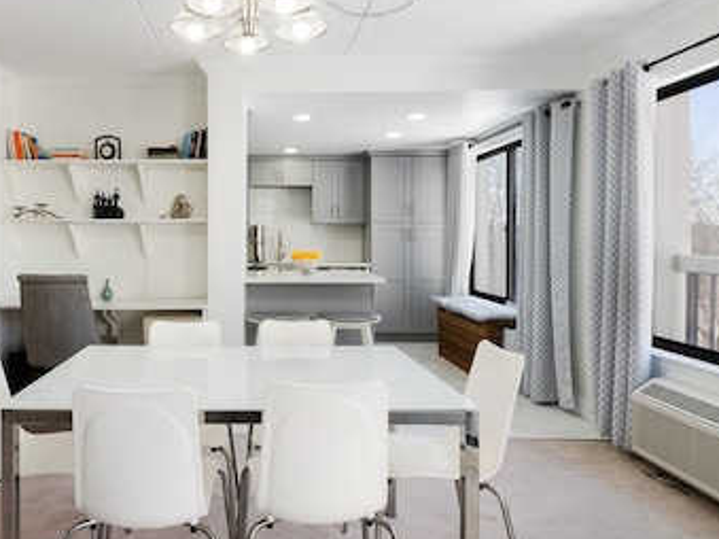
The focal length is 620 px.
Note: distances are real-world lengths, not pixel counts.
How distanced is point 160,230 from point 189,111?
945 millimetres

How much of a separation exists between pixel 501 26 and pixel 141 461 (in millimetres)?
3220

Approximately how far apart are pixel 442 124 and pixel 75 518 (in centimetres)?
443

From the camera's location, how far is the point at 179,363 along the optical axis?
222 cm

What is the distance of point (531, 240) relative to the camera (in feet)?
16.1

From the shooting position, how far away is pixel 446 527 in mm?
2705

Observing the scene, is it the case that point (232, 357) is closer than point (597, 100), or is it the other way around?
point (232, 357)

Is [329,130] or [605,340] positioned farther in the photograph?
[329,130]

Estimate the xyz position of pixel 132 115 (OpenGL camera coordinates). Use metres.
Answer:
(-1.75, 1.19, -4.50)

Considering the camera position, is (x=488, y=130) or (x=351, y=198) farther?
(x=351, y=198)

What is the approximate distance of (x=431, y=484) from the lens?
3.16 m

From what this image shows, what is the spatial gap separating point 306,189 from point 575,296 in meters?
3.87

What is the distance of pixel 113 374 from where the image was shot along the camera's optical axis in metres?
2.02

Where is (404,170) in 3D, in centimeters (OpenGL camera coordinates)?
(46, 114, -731)

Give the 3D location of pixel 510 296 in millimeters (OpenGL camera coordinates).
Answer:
(1360, -245, -6240)

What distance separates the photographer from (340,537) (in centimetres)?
253

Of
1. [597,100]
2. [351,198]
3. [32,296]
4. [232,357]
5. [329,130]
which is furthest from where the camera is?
[351,198]

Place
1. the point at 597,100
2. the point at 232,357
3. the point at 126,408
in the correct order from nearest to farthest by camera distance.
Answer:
the point at 126,408 < the point at 232,357 < the point at 597,100

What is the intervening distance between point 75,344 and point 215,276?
104 centimetres

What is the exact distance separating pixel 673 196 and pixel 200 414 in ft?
10.8

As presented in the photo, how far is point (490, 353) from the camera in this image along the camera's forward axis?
7.79 ft

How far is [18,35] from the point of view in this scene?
132 inches

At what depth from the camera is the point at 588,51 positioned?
171 inches
